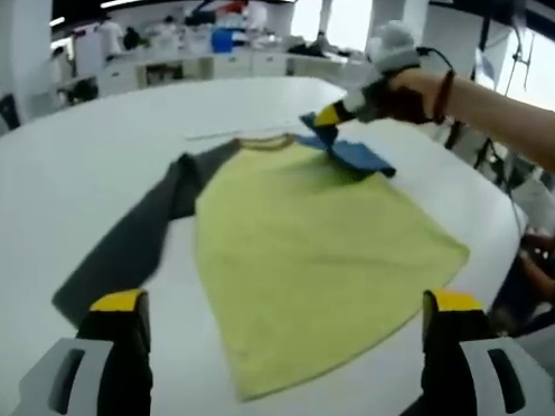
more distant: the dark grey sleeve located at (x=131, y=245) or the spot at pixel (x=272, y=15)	the spot at pixel (x=272, y=15)
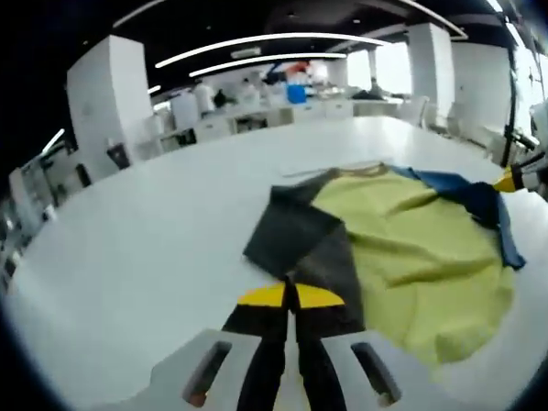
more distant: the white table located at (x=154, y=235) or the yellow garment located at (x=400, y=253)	the white table
